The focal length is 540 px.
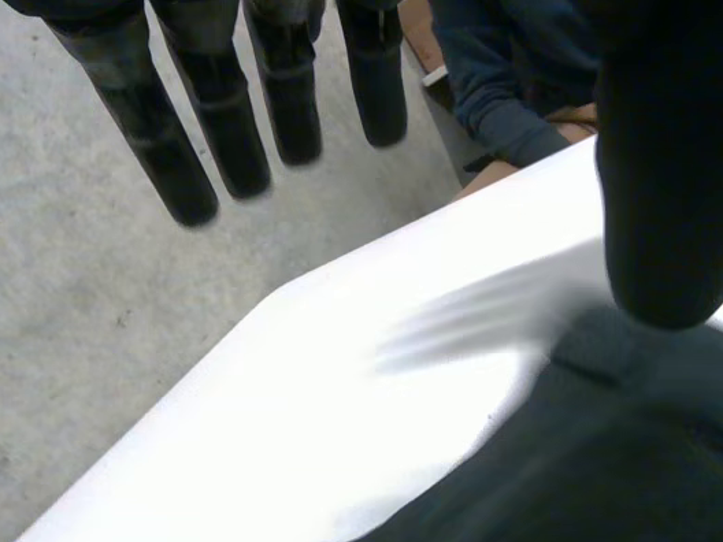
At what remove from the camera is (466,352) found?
29.5 centimetres

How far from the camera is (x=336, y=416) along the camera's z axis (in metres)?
0.324

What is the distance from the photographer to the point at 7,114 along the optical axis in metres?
0.659

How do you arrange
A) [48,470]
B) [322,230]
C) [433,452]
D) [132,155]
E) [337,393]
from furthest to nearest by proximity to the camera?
1. [322,230]
2. [132,155]
3. [48,470]
4. [337,393]
5. [433,452]

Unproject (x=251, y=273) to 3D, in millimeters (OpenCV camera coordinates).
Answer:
(-174, 4, 861)

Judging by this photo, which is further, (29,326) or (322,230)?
(322,230)

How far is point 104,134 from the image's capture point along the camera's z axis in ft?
2.465

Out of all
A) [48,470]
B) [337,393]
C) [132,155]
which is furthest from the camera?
[132,155]

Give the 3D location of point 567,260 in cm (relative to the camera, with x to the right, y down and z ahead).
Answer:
(12.4, -0.6, 32.0)

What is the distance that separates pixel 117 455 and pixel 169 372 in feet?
0.471

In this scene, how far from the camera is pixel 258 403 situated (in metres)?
0.429

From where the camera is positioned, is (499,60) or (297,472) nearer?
(297,472)

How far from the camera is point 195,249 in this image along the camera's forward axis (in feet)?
2.616

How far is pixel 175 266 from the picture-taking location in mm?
763

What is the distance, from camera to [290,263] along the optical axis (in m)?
0.941

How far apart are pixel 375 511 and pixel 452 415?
0.185 ft

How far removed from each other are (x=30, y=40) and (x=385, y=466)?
0.752 meters

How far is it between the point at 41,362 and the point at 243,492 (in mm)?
395

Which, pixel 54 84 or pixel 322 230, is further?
pixel 322 230

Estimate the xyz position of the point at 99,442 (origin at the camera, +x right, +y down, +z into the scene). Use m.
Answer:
(-0.295, 0.194, 0.603)

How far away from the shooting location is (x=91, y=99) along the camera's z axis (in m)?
0.754

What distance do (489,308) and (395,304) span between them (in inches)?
4.93

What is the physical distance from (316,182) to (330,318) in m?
0.602
